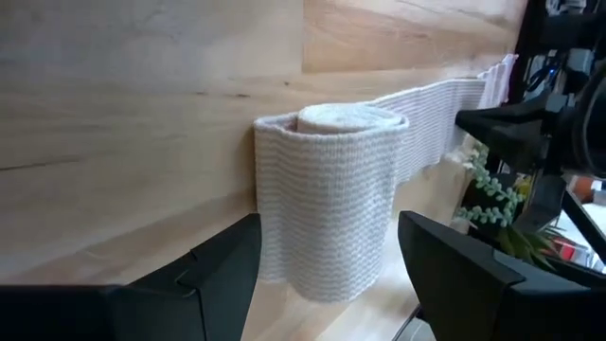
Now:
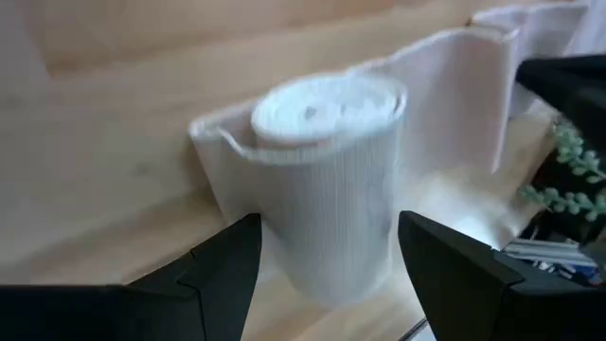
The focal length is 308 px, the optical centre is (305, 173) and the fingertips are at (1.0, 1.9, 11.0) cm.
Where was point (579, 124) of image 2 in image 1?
[493, 150]
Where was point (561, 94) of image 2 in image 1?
[482, 130]
